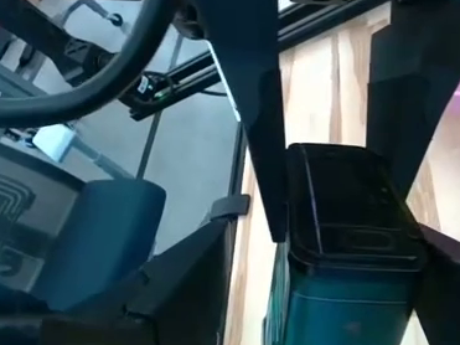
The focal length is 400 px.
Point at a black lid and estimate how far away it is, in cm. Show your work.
Location: (349, 210)
Edge pixels: (290, 207), (407, 207)
Size in pixels = 407 − 290 = 117 px
Actual size ≈ 2.9 cm
Depth = focal length × actual size ÷ size in pixels = 400 × 2.9 ÷ 117 = 9.9 cm
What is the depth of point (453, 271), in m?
0.078
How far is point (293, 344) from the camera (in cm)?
9.4
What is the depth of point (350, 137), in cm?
45.6
